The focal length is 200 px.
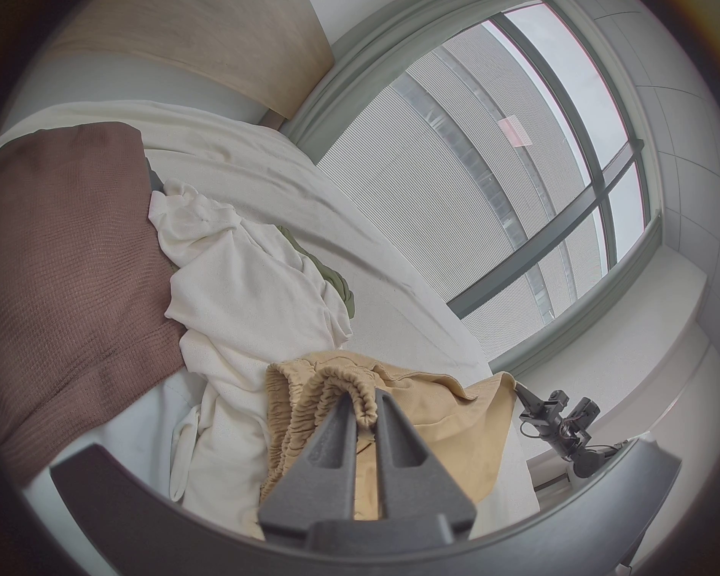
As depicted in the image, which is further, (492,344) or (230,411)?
(492,344)

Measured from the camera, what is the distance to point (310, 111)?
2.439 feet

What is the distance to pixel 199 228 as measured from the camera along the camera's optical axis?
14.5cm

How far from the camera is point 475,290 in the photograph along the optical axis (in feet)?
4.245

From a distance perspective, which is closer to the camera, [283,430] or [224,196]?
[283,430]

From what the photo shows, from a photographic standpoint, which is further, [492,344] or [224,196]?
[492,344]

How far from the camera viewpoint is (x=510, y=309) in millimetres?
1262

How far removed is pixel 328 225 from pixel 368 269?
0.495 feet

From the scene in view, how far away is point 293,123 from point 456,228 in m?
1.089

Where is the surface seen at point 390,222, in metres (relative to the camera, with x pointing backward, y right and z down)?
(-1.110, 0.177, -0.384)

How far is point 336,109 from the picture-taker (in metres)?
0.738

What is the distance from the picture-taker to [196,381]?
9.0cm

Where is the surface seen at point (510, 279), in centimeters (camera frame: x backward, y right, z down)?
(-113.0, 102.1, -6.2)

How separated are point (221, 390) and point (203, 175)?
30.5 cm

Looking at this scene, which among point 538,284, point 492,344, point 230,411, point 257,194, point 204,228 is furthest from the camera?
point 492,344

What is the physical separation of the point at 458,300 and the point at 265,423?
149.3cm

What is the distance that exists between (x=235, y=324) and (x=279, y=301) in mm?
44

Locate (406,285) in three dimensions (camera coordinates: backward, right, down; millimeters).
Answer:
(-680, 164, -10)

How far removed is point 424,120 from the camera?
821 millimetres

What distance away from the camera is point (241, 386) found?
0.324 ft

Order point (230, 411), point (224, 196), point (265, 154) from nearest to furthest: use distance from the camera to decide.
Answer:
point (230, 411)
point (224, 196)
point (265, 154)

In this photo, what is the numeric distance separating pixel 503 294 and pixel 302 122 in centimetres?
162.8

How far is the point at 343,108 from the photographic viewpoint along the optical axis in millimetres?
734
